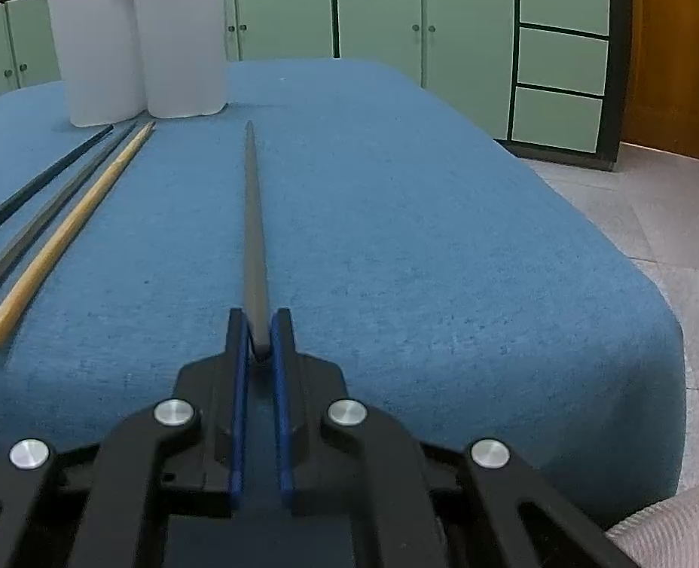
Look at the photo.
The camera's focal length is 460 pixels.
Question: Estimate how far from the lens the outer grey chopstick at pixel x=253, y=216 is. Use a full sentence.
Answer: The estimated depth of the outer grey chopstick at pixel x=253, y=216 from the camera is 18.6 centimetres.

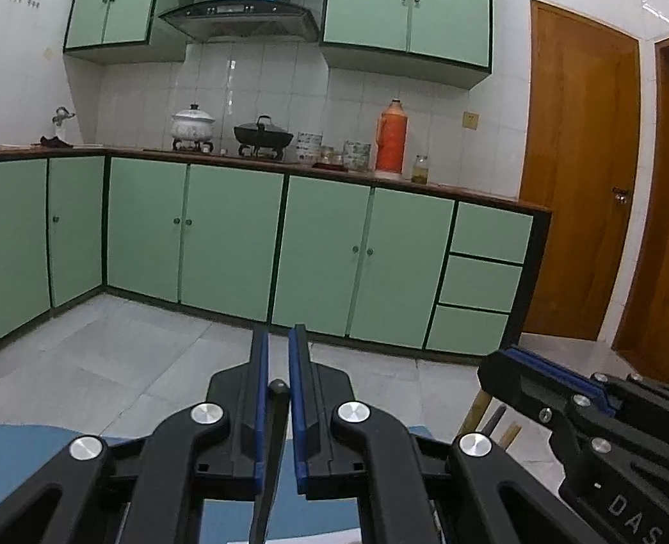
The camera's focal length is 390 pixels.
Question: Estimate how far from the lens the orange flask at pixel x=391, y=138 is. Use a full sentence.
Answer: The estimated depth of the orange flask at pixel x=391, y=138 from the camera is 157.3 centimetres.

